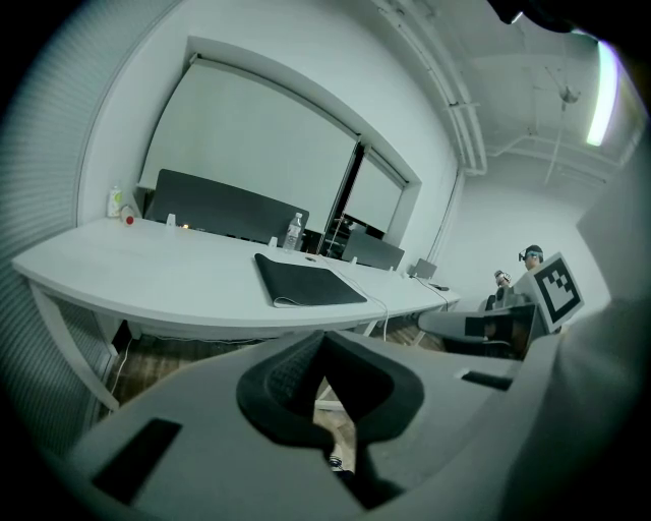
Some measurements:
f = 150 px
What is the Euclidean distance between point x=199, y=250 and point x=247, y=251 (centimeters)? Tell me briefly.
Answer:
Going straight from point x=199, y=250 to point x=247, y=251 covers 20.2 centimeters.
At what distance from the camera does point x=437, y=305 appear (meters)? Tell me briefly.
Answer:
From the viewpoint of this photo, point x=437, y=305 is 1.000 meters away.
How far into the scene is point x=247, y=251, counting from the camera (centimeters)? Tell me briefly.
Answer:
Seen from the camera, point x=247, y=251 lies at a depth of 63.2 centimeters.
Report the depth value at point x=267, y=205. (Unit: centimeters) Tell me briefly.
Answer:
Along the camera's viewing axis, point x=267, y=205 is 73.2 centimeters out.
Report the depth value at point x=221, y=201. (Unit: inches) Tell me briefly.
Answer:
The depth of point x=221, y=201 is 24.4 inches.
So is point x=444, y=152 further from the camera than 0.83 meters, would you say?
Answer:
yes
